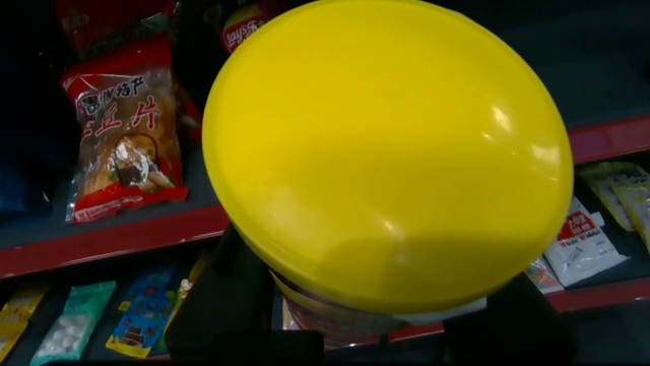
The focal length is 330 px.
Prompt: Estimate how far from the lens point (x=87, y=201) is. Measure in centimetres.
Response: ~46.7 centimetres

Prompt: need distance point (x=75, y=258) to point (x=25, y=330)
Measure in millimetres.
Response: ~880 millimetres

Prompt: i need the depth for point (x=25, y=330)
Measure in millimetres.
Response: ~1038 millimetres

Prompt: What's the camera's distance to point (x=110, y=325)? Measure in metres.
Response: ~0.930 metres

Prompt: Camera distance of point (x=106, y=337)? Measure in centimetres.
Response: ~90.6 centimetres

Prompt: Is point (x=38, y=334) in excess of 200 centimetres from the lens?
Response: No

